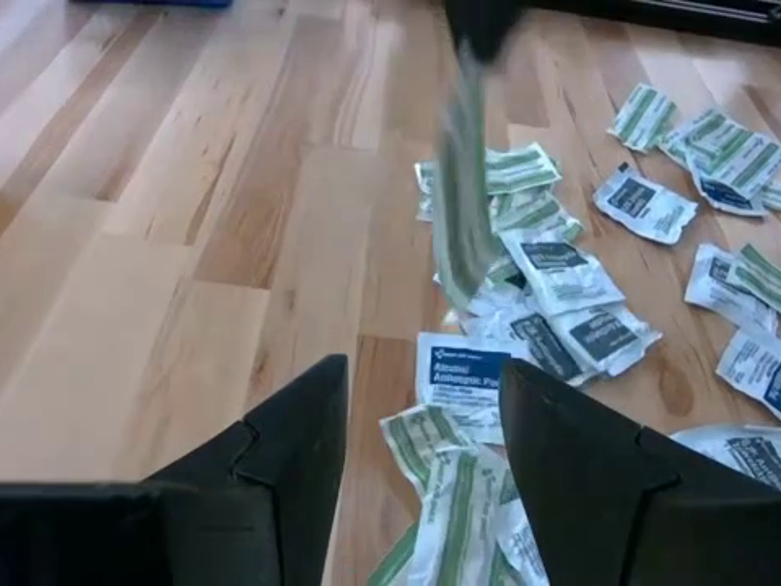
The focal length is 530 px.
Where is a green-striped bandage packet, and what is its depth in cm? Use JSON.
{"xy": [638, 129], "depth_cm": 38.7}
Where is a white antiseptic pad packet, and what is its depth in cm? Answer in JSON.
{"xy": [768, 371], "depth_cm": 26.0}
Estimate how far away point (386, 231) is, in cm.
29.1
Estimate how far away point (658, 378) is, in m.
0.252
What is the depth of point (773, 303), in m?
0.290
